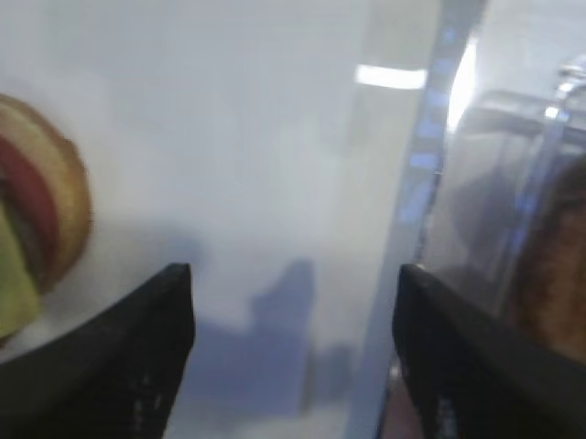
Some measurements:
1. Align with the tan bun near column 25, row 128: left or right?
left
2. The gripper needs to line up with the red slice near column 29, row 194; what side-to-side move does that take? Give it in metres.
0.102 m to the left
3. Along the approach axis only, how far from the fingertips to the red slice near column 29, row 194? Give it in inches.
approximately 2.4 in
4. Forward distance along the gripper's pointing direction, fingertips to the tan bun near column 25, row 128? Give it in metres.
approximately 0.075 m
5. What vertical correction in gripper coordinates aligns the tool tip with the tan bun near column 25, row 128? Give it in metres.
0.031 m up
